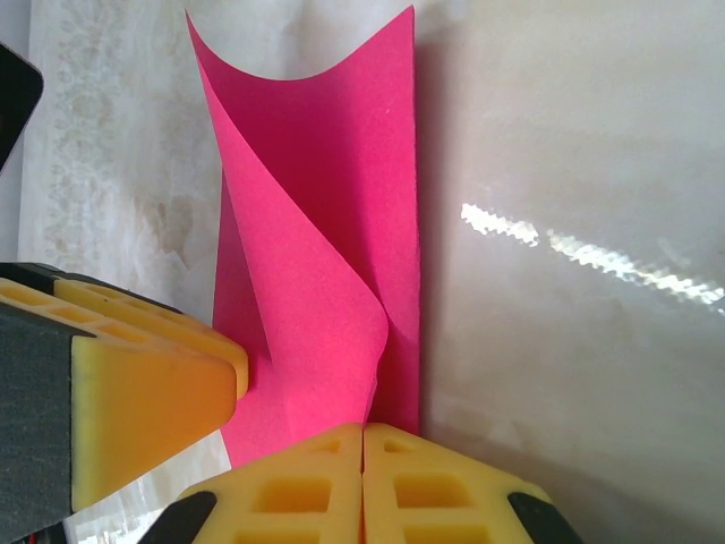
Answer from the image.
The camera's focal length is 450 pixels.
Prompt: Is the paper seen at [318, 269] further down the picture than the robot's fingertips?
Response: No.

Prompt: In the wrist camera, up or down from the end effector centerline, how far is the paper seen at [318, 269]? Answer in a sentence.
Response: According to the wrist camera, the paper seen at [318, 269] sits relative to the claw's center line at 3.1 centimetres up.

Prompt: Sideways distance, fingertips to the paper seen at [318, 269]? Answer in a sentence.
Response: Compared with the fingertips, the paper seen at [318, 269] sits off to the side by 1.0 centimetres to the left.

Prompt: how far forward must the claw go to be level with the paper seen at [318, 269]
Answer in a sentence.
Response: In the gripper's forward direction, the gap from the tips to the paper seen at [318, 269] measures 2.1 centimetres.

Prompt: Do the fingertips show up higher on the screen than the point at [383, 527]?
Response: Yes.

